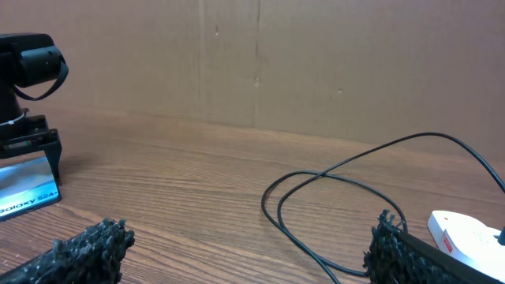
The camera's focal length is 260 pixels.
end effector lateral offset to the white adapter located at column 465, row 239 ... Right by 252 millimetres.
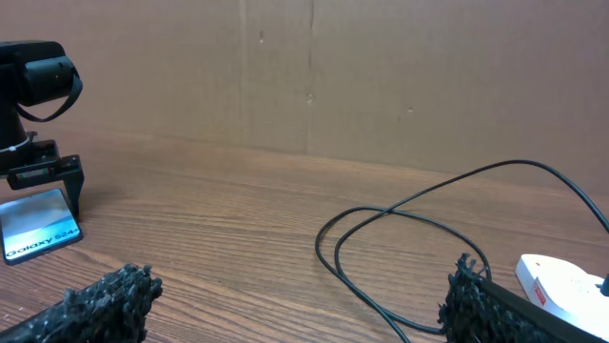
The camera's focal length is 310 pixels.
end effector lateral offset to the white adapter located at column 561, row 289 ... Right by 252 millimetres.
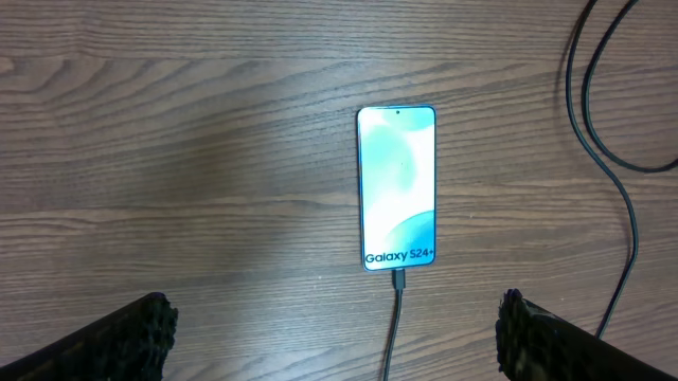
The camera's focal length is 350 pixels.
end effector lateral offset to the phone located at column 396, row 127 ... Right by 53 millimetres.
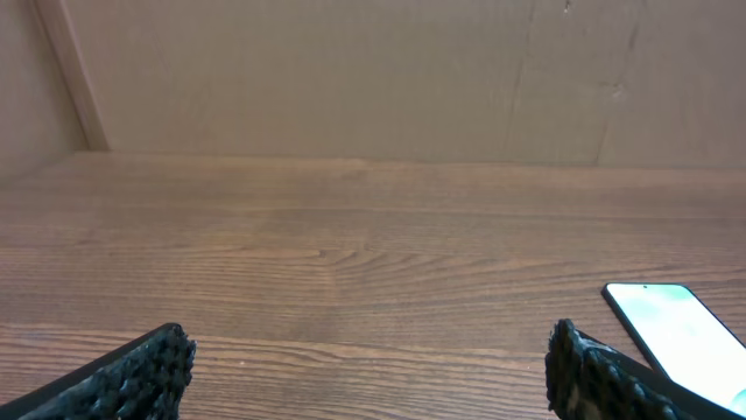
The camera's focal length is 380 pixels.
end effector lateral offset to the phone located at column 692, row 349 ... Right by 244 millimetres.
